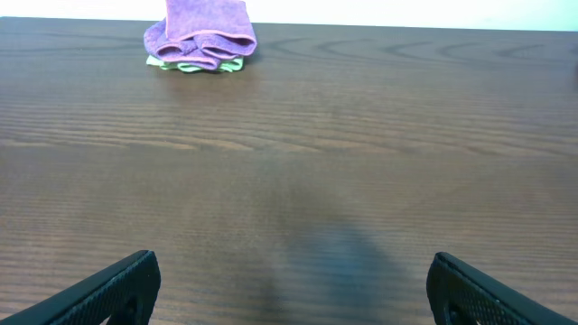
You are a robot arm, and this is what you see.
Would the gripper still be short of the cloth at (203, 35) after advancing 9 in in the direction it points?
yes
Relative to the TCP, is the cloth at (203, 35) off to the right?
no
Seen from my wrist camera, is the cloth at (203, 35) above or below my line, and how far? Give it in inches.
up by 2.1 in
